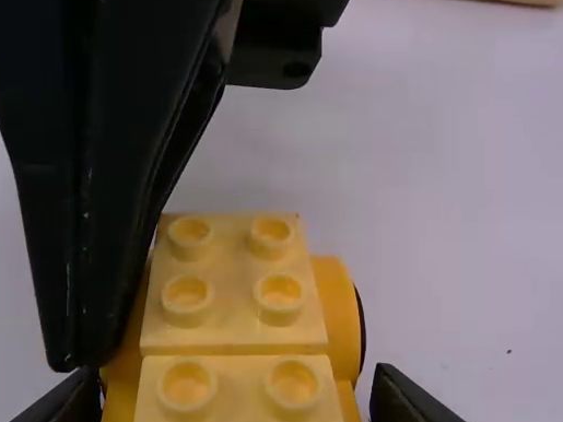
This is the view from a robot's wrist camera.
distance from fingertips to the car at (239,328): 2.7 cm
